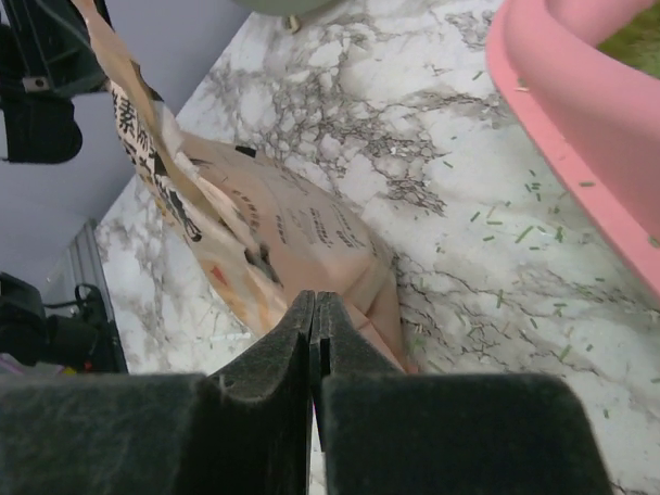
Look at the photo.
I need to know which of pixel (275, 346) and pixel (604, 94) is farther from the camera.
pixel (604, 94)
